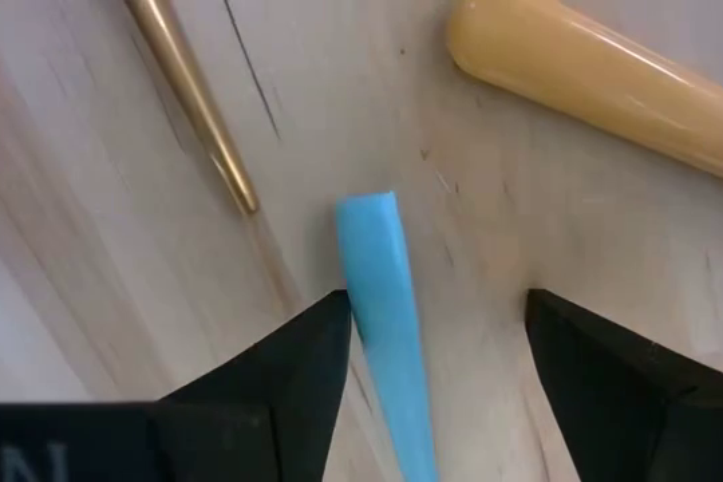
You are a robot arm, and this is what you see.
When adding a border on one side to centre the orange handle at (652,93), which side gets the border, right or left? right
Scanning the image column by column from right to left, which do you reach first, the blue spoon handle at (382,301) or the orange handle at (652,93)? the orange handle
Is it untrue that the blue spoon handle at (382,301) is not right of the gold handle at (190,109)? yes
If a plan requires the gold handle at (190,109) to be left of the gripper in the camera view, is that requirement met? yes
